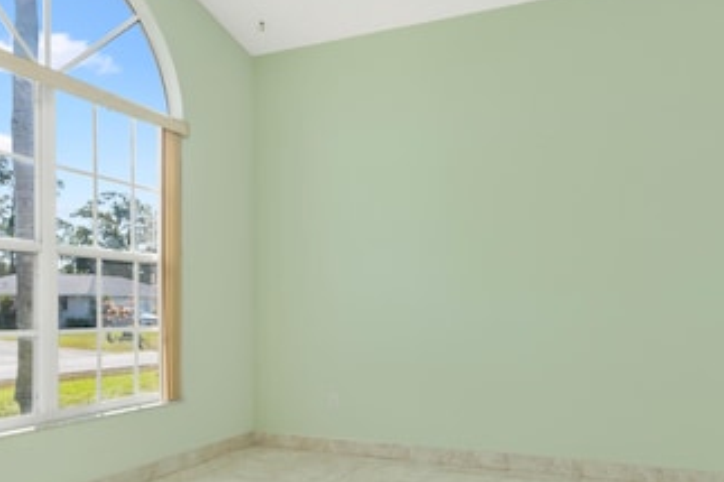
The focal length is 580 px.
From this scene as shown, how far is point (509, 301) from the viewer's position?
12.9ft

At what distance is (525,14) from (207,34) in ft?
7.70

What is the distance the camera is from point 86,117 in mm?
3814

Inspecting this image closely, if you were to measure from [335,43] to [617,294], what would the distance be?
2.87 m

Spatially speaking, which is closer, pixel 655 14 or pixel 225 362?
pixel 655 14

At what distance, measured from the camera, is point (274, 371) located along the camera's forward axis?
475 cm

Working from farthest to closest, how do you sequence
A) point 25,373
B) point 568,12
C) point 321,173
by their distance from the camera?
point 321,173 → point 568,12 → point 25,373

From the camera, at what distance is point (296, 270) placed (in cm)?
475

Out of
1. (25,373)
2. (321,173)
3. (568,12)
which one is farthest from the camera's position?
(321,173)

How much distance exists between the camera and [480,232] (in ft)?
13.4

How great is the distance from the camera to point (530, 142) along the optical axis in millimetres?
3992

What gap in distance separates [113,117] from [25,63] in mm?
633

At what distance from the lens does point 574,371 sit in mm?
3687

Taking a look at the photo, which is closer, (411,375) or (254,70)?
(411,375)

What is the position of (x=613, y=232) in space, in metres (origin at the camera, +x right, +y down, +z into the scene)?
(1.65, -0.05, 3.68)

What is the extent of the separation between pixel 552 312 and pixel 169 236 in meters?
2.70

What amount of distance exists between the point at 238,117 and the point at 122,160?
112 cm

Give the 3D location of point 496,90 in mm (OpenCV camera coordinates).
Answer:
(967, -1031, 4144)

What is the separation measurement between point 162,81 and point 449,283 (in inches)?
97.4

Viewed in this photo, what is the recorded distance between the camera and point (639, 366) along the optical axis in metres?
3.51

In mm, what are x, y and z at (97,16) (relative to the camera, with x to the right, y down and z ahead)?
(-1644, -1385, 4016)

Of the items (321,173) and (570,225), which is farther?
(321,173)

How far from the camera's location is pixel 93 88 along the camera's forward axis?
377 cm
